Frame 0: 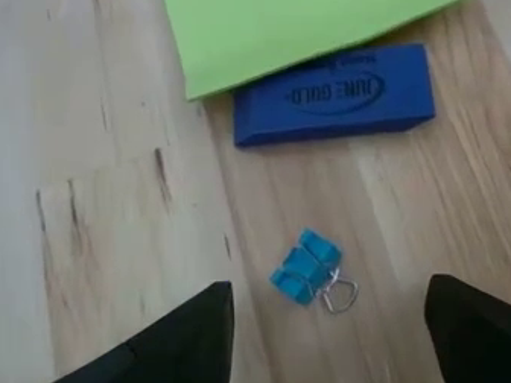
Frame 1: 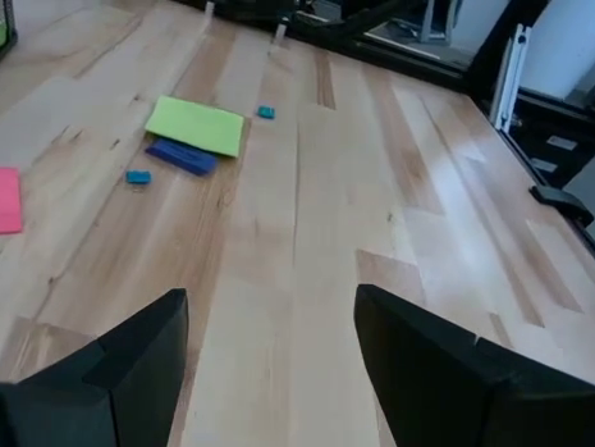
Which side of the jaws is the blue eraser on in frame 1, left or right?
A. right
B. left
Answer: B
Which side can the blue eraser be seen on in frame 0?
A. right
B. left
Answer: A
